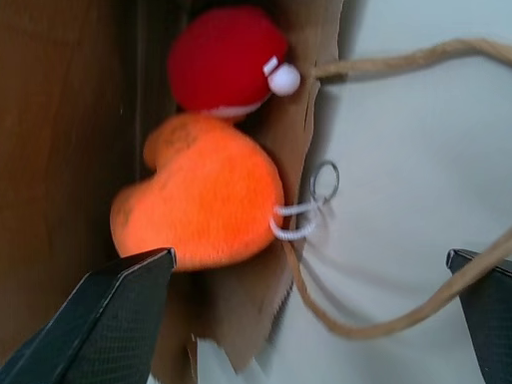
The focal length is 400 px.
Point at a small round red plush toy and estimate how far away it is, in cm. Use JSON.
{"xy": [234, 81], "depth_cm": 15.3}
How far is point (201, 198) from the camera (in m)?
0.153
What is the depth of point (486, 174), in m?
0.095
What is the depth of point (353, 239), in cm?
14.0
